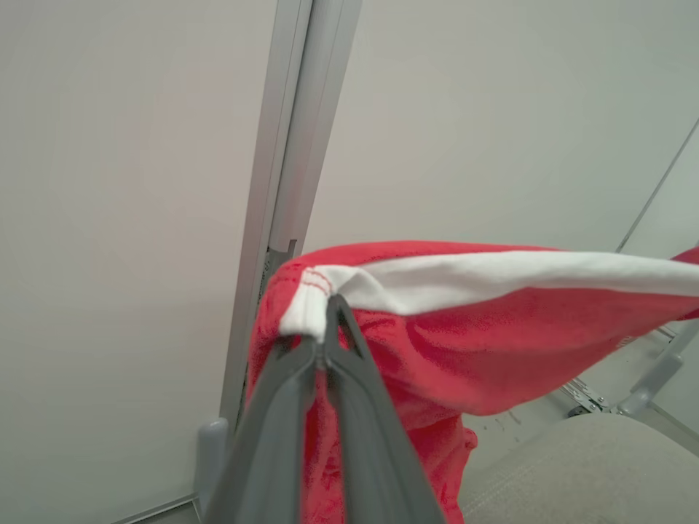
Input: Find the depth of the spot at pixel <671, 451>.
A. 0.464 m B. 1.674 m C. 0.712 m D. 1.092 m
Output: A. 0.464 m
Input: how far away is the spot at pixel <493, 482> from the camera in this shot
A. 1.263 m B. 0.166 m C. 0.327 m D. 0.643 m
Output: C. 0.327 m
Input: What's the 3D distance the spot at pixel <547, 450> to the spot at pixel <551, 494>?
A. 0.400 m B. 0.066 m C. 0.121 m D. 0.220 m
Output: B. 0.066 m
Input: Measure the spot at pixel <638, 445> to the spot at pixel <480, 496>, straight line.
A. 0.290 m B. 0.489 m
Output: A. 0.290 m
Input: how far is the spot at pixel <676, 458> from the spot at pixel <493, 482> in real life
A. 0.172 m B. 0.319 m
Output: B. 0.319 m
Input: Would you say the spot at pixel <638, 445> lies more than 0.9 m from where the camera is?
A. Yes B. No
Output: B. No
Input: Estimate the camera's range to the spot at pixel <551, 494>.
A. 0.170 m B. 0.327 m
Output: B. 0.327 m
